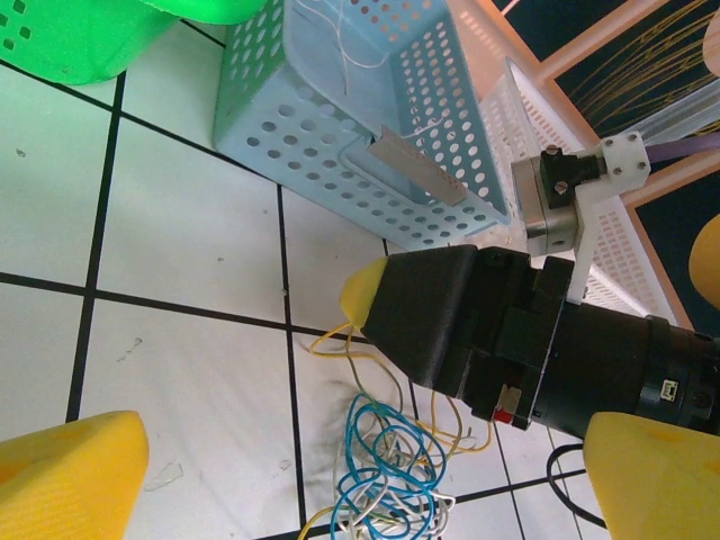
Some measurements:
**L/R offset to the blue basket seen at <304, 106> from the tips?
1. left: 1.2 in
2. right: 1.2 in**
1

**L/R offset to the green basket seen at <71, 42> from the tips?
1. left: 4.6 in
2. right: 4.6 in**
1

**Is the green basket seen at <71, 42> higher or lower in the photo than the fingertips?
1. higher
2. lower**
1

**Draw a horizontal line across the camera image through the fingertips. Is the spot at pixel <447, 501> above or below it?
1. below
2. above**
1

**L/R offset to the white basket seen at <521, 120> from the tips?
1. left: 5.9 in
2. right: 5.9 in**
2

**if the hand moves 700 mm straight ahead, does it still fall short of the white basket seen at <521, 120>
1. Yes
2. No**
2

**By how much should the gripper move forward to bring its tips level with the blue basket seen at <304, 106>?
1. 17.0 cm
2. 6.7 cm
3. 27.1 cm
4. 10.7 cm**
1

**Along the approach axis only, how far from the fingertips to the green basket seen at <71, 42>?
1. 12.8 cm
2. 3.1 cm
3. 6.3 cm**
1

